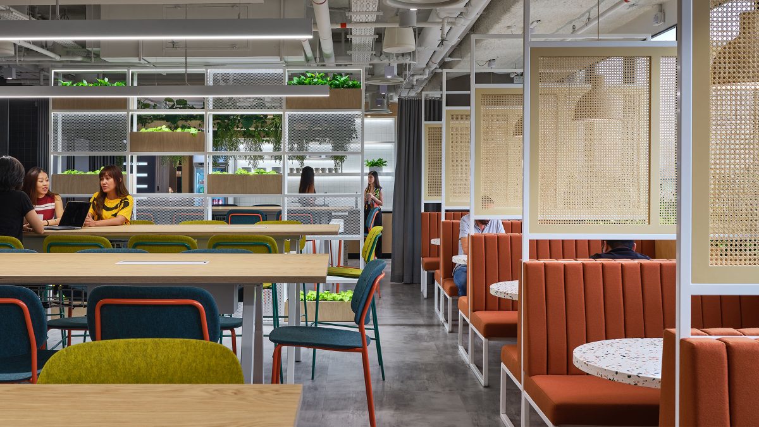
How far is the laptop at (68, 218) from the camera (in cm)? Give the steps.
Edges: (47, 229), (90, 202)
True size ≈ 41.8 cm
Size in pixels = √((90 − 47)² + (229 − 202)²) = 51 px
Focal length ≈ 640 px
Distance = focal length × true size / size in pixels = 640 × 41.8 / 51 = 524.5 cm
